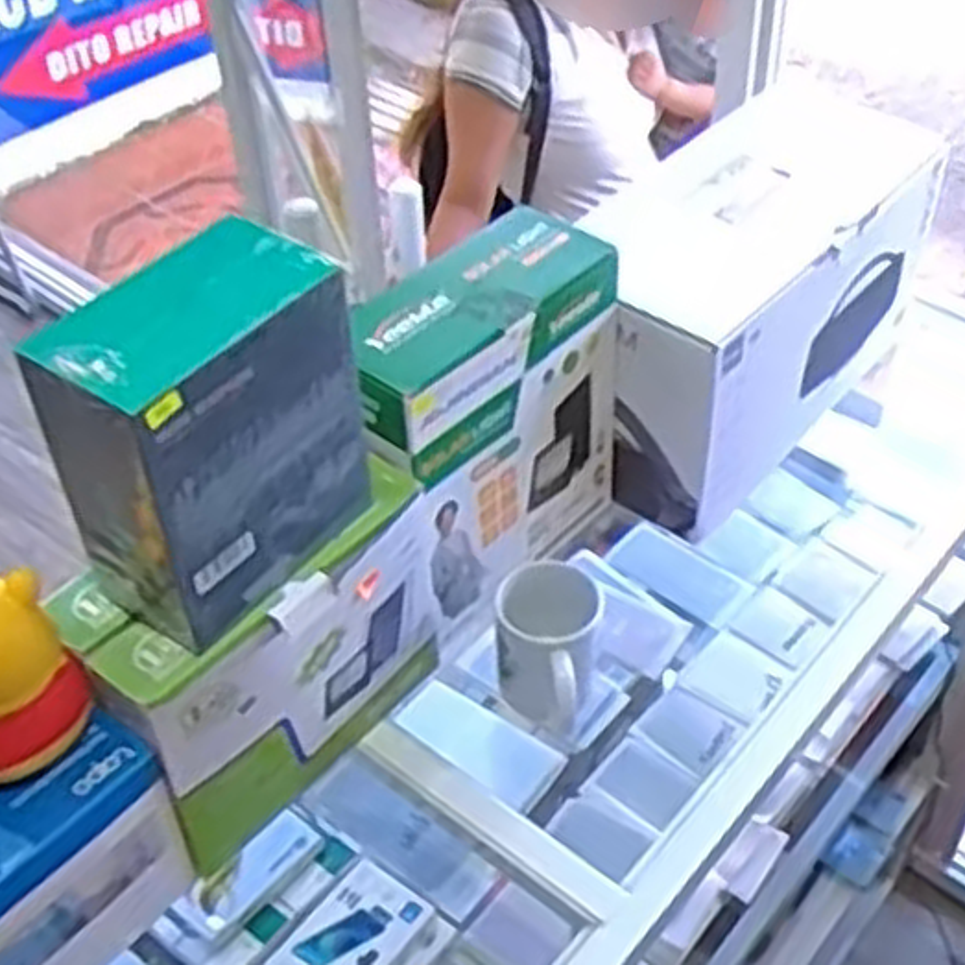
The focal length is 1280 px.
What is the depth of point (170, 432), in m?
0.729
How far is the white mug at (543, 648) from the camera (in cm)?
97.9
